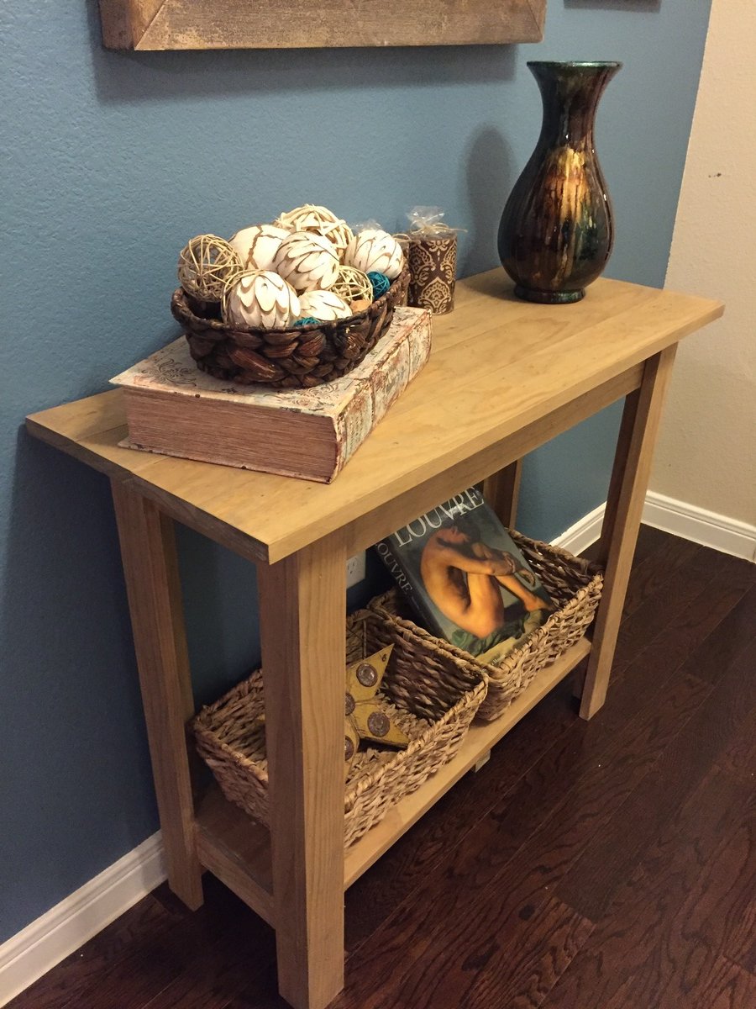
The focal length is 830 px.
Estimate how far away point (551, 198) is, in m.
1.21
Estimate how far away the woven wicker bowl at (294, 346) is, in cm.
76.8
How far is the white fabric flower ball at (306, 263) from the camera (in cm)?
80.6
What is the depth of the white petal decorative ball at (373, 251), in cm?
92.4
